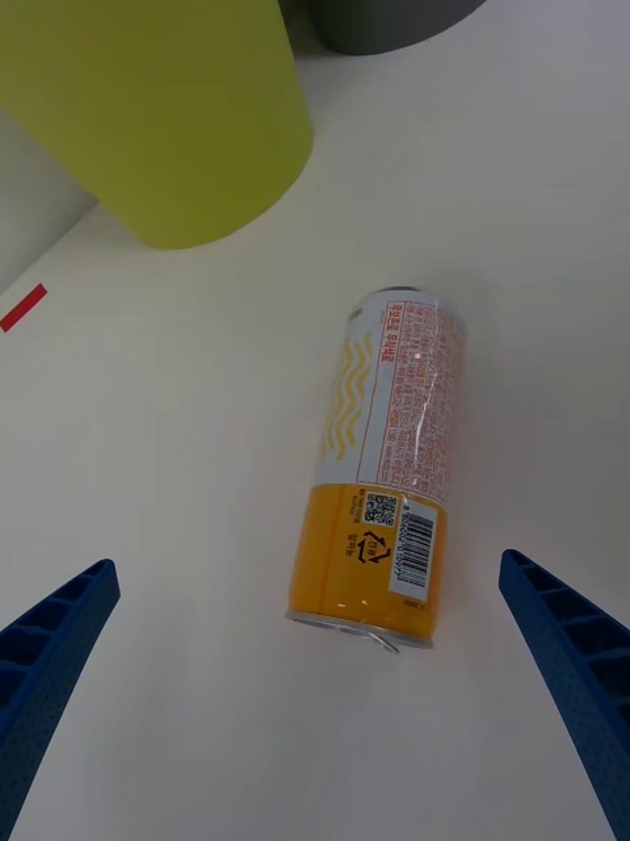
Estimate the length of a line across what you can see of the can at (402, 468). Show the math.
Actual size ≈ 4.8 cm
Edge pixels: (319, 455), (448, 476)
Size in the image = sqrt((448 - 319)^2 + (476 - 455)^2) = 131 px
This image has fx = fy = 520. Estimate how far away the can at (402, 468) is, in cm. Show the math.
Depth = focal length * actual size / size in the image = 520 * 4.8 / 131 = 19.1 cm
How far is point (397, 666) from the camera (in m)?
0.190
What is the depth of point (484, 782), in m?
0.163
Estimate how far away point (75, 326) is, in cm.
37.0
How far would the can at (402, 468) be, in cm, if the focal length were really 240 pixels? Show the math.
Depth = focal length * actual size / size in the image = 240 * 4.8 / 131 = 8.8 cm
